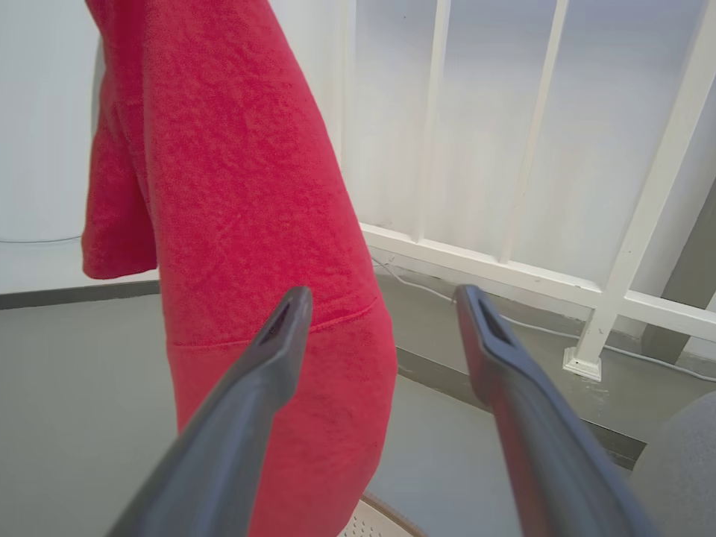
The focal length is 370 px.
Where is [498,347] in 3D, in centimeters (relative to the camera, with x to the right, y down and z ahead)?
(3.3, 1.8, 8.4)

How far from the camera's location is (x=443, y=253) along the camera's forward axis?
787 mm

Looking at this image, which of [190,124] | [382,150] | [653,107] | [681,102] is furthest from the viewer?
[382,150]

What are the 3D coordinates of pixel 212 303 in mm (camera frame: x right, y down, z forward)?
(-58, 14, 145)

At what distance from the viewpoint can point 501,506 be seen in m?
0.561

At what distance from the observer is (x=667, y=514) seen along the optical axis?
1.131 ft

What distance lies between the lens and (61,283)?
3.198 ft

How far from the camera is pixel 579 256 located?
876mm

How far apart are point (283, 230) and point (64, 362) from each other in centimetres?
93.5

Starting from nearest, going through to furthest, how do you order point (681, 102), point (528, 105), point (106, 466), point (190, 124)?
point (190, 124) → point (681, 102) → point (106, 466) → point (528, 105)

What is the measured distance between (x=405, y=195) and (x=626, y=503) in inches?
40.95

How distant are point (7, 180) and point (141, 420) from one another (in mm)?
639

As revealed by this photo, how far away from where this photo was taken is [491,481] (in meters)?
0.598

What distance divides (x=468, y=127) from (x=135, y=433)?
3.169 ft

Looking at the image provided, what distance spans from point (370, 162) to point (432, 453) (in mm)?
782

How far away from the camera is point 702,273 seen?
711mm

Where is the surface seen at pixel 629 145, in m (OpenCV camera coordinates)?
(0.571, -0.261, 0.737)

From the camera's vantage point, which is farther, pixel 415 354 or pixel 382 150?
pixel 382 150

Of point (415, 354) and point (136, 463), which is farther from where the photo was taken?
point (415, 354)

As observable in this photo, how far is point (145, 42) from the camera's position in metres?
0.121

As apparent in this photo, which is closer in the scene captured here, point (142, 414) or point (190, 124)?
point (190, 124)

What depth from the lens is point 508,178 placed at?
2.928 feet

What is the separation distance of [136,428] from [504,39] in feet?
3.566
